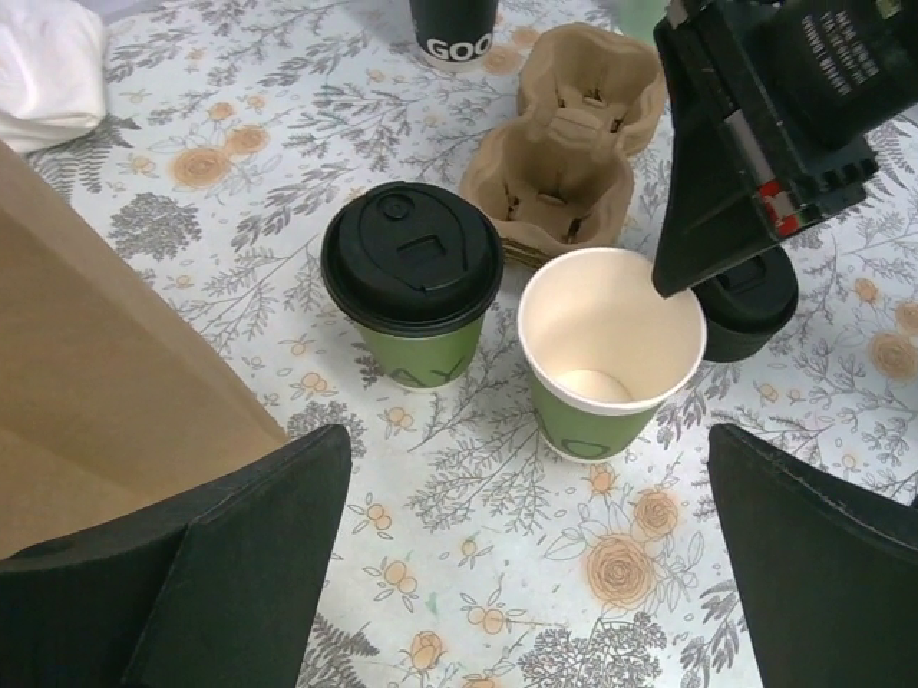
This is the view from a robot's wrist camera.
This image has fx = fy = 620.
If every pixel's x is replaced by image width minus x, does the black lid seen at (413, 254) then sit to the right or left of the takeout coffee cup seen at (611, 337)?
right
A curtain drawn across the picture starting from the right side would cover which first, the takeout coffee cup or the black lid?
the takeout coffee cup
